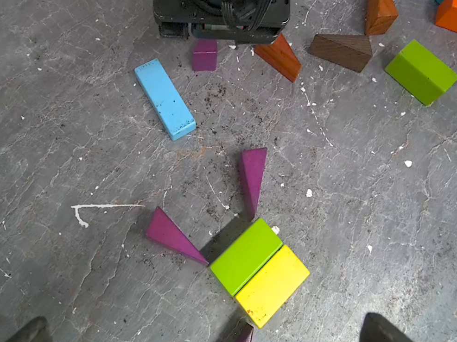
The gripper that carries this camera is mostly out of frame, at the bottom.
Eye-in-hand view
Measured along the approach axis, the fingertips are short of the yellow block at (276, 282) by 0.120 m.
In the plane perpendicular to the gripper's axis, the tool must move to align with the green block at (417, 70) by 0.225 m to the right and 0.021 m up.
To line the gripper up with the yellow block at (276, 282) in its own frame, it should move 0.057 m to the right and 0.106 m down.
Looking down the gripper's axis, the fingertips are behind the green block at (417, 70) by 0.270 m.
